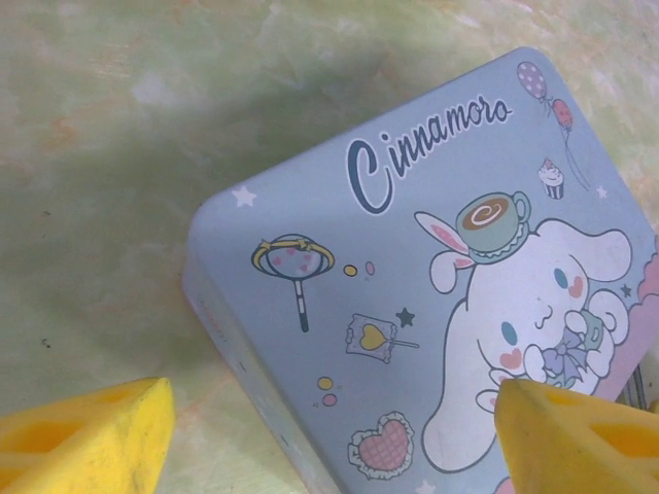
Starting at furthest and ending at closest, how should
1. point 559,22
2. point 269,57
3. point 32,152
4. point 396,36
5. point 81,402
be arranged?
point 559,22 → point 396,36 → point 269,57 → point 32,152 → point 81,402

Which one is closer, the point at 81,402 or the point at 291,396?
the point at 81,402

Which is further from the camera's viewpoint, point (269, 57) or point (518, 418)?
point (269, 57)

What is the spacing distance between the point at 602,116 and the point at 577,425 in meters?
0.34

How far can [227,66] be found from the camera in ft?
0.65

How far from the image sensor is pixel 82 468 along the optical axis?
0.06 meters

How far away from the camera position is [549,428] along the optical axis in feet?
0.24

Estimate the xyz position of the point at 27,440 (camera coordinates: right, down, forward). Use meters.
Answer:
(-0.053, 0.034, 0.070)

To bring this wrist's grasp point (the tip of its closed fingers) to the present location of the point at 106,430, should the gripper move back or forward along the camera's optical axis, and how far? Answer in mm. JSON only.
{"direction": "back", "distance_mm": 26}

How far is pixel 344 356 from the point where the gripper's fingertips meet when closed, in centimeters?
1.1

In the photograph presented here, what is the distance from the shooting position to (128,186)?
0.545 ft

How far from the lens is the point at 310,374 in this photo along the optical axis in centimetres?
10.1

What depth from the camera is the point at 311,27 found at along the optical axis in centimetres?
22.4

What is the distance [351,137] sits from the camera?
0.12 metres

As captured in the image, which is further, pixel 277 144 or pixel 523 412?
pixel 277 144

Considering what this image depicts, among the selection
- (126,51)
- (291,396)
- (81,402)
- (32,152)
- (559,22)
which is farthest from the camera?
(559,22)

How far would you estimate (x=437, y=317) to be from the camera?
121 millimetres

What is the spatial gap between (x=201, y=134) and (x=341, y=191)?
98mm

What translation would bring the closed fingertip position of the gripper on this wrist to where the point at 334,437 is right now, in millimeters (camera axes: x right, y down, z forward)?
(0, 18, 5)

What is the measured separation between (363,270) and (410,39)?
7.84 inches

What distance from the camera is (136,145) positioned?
0.17 m

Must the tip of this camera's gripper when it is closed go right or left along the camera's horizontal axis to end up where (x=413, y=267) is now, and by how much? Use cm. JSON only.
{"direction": "right", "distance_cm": 2.4}

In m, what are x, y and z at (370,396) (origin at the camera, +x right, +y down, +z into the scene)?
(0.011, 0.040, 0.106)

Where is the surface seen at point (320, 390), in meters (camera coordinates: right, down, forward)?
(-0.002, 0.036, 0.101)

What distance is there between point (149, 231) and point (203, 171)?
3.6 cm

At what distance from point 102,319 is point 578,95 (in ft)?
1.16

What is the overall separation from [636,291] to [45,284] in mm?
229
